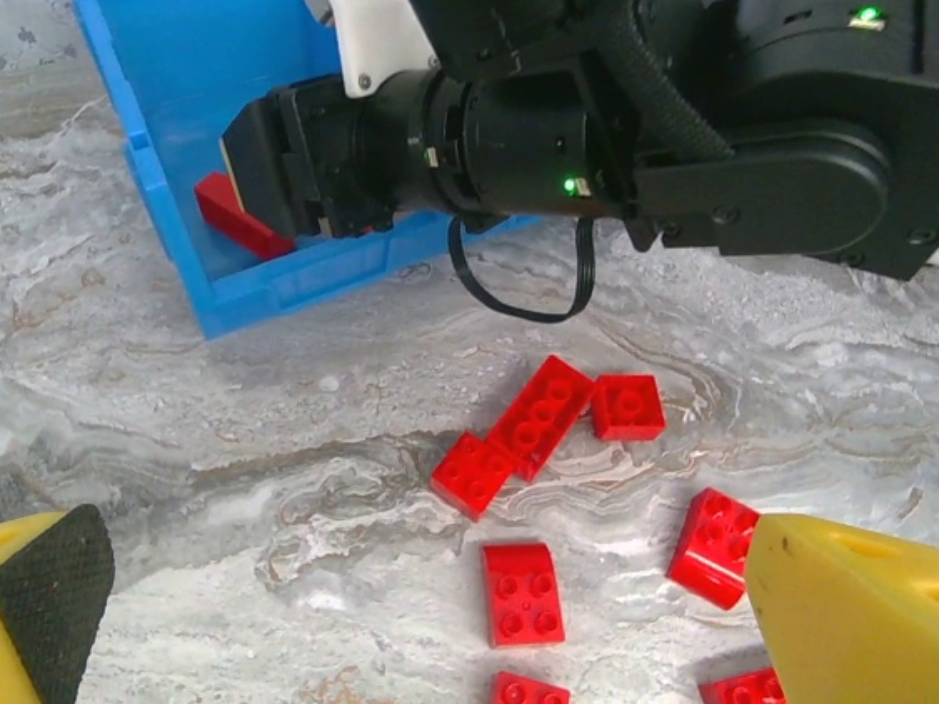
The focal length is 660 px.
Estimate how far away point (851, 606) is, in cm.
7.1
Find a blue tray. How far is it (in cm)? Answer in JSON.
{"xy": [192, 24], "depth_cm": 45.0}
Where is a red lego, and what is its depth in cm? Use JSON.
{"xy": [708, 566], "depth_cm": 31.4}
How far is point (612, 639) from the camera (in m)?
0.31
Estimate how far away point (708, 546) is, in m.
0.32
